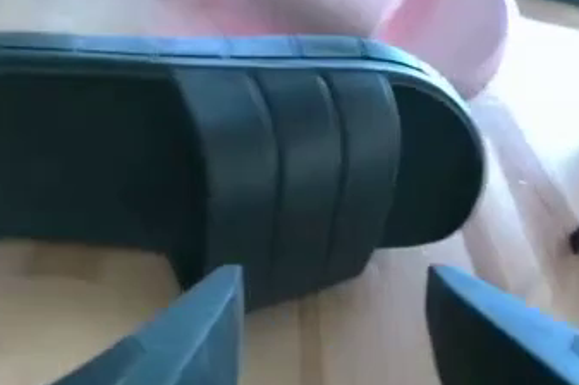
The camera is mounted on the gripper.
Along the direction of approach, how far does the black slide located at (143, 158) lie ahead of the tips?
Ignoring sideways offset, the black slide located at (143, 158) is ahead of the fingertips along the gripper's axis by 10.3cm.
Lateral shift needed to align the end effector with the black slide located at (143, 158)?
I need to move sideways to line up with the black slide located at (143, 158), and the move is 6.4cm left.
